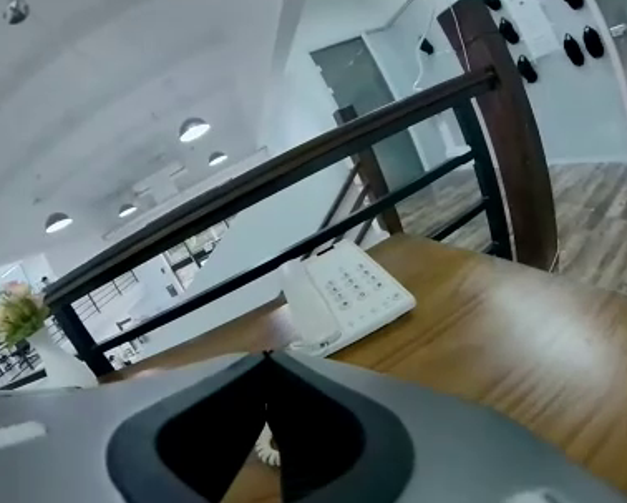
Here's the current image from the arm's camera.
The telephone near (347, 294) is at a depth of 18.7 in.
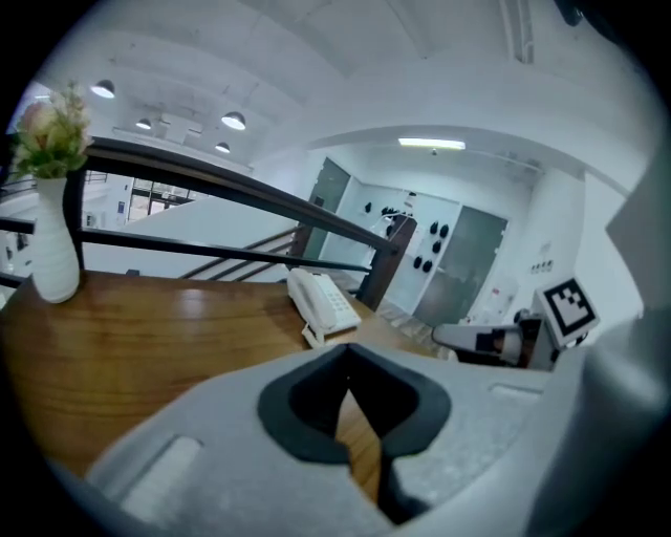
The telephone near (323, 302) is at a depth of 19.7 in.
